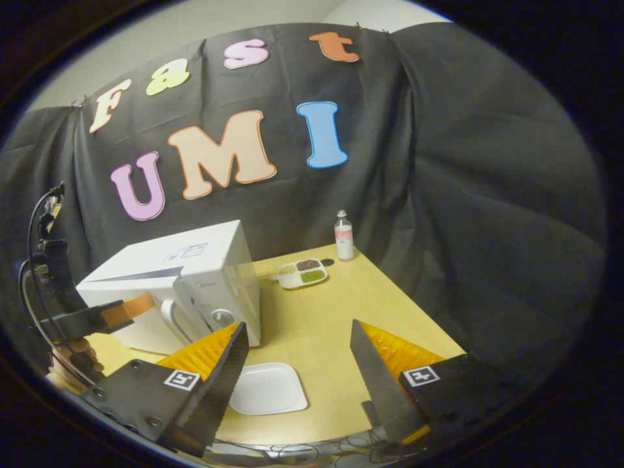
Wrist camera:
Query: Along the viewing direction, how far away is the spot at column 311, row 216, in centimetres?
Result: approximately 80.3 centimetres
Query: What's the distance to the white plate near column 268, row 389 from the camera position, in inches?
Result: approximately 10.5 inches
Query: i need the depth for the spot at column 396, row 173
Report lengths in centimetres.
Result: approximately 78.3 centimetres
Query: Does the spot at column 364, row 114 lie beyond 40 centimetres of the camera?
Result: yes
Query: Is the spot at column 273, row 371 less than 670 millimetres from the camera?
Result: yes
